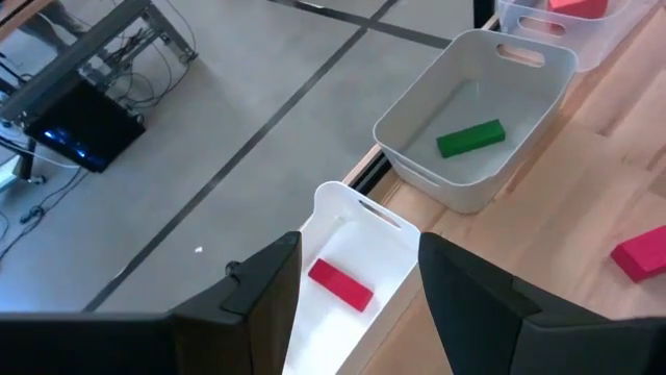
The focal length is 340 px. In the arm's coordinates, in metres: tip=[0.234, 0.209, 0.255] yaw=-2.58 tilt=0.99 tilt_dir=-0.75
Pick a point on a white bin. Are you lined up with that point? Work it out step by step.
White bin: at (358, 234)
Where the gripper would land, going straight down: (452, 357)
Gap right in the picture ~ -0.085 m
Gap up in the picture ~ 0.141 m
Picture right, in the arm's axes = (cos(yaw), sin(yaw)) = (cos(-2.58), sin(-2.58)) = (-0.846, -0.533)
Picture up, in the arm's axes = (-sin(yaw), cos(yaw)) = (0.533, -0.846)
Move = gap right * picture right + gap up * picture up = -0.085 * (-0.846, -0.533) + 0.141 * (0.533, -0.846) = (0.147, -0.074) m
New position = tip + move = (0.234, 0.209) + (0.147, -0.074) = (0.381, 0.135) m
Distance to move = sqrt(0.147**2 + (-0.074)**2) = 0.165 m
Lined up (within 0.02 m)? 0.165 >= 0.02, so no
